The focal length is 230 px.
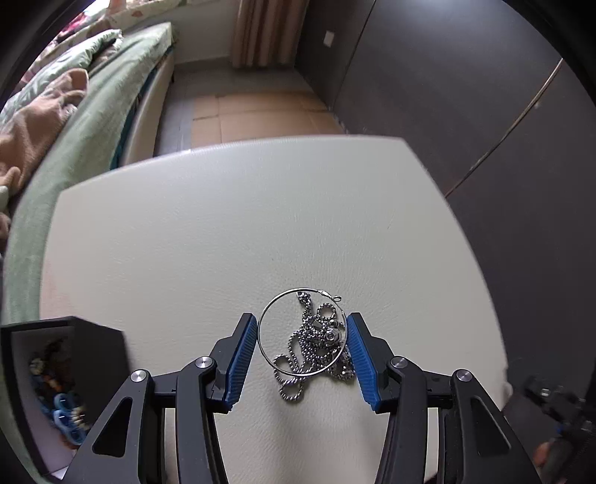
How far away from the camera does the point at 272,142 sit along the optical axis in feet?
0.693

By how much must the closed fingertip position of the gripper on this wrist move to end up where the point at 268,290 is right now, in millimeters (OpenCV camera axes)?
(-21, -13, 24)

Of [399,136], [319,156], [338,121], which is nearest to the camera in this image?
[319,156]

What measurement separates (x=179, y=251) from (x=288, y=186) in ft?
0.342

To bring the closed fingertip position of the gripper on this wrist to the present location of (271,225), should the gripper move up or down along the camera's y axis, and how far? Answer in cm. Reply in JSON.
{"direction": "up", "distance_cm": 6.0}

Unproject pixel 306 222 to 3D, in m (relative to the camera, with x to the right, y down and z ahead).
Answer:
(0.005, -0.029, 0.181)

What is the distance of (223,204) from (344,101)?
3.357 feet

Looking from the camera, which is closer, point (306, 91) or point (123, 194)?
point (123, 194)

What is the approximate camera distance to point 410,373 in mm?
67

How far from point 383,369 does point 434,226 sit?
7.41 inches

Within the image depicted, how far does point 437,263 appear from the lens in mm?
190

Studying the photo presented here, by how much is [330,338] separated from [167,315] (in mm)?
113

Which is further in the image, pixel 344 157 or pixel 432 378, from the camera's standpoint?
pixel 344 157

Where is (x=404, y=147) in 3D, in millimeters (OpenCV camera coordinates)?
(136, -144, 251)

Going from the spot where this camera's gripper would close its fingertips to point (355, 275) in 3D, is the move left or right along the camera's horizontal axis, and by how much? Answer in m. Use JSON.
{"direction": "right", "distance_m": 0.043}

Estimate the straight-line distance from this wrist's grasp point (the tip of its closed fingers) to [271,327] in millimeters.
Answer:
26

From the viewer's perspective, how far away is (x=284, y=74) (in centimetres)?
114.3

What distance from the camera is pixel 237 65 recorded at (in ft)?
3.357

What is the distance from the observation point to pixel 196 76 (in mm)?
1004

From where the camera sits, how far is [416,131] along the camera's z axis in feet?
1.909

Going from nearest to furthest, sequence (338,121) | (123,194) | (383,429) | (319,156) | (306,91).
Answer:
(383,429)
(123,194)
(319,156)
(338,121)
(306,91)

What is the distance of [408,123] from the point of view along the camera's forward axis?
1.961ft

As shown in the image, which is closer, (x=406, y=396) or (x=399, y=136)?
(x=406, y=396)

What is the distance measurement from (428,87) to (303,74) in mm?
1023

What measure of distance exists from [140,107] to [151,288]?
693 millimetres

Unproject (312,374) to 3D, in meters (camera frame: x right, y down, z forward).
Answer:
(0.008, 0.076, 0.136)

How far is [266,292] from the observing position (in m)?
0.153
